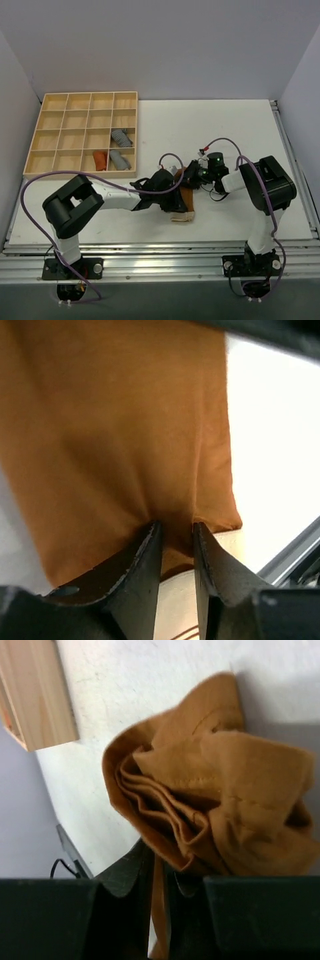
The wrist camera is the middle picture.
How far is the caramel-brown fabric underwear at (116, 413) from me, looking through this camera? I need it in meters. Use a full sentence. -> From the lens, the caramel-brown fabric underwear at (116, 413) is about 0.112 meters away.
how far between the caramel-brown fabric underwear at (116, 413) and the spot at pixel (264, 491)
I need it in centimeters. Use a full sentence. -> A string stretched from the caramel-brown fabric underwear at (116, 413) to the spot at pixel (264, 491) would measure 13.1 centimeters.
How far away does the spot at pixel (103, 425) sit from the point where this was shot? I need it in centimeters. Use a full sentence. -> The spot at pixel (103, 425) sits 11.1 centimeters from the camera.
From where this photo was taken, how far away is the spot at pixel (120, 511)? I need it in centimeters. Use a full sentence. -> Relative to the camera, the spot at pixel (120, 511) sits at a depth of 12.8 centimeters.
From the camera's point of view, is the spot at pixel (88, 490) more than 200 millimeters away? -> No
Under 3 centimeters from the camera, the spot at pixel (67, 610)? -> No
